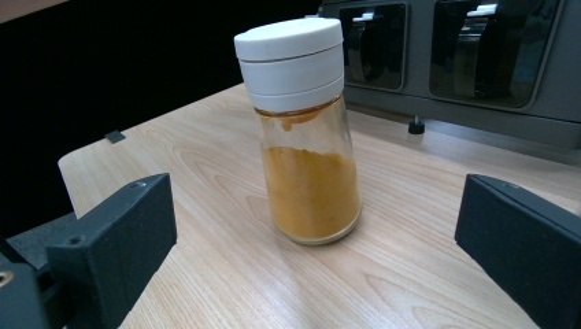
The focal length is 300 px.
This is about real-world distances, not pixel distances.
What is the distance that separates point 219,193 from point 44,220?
1.117 metres

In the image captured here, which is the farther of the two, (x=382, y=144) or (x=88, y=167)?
(x=88, y=167)

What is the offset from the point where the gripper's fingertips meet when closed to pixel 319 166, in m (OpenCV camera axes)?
(0.008, -0.005, 0.055)

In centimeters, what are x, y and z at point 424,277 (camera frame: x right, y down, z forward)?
(7.4, 6.2, 16.3)

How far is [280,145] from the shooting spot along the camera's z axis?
6.47 inches

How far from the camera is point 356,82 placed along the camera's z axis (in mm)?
322

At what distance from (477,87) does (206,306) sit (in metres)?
0.239

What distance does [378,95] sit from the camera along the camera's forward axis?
1.028ft

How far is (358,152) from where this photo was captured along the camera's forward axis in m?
0.294

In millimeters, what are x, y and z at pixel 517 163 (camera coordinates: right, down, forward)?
(179, -1, 233)

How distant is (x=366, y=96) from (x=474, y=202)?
0.257m

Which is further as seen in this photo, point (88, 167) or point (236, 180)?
point (88, 167)

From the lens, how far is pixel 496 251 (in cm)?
7.8

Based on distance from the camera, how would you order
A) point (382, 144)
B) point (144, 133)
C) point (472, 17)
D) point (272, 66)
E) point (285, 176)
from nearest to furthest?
point (272, 66) → point (285, 176) → point (472, 17) → point (382, 144) → point (144, 133)

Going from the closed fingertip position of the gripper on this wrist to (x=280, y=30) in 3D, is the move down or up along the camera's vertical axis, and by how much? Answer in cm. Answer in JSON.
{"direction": "up", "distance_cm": 7.1}

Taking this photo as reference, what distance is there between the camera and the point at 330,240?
0.628 ft

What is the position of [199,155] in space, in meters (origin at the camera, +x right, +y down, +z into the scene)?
(-0.107, -0.011, 0.352)

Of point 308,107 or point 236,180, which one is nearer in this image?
point 308,107

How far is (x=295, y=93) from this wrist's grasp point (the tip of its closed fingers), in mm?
52

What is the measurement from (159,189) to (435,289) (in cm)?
14.6

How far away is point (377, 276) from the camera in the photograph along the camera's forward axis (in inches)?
6.63

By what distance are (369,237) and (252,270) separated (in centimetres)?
7.8

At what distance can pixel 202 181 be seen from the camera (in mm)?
297

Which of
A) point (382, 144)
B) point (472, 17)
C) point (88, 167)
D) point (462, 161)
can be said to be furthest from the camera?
point (88, 167)

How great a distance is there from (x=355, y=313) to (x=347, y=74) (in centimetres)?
24.6

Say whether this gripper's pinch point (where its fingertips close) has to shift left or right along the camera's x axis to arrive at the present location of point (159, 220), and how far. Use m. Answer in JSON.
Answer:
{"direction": "left", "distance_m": 0.045}

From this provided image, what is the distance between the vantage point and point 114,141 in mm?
443
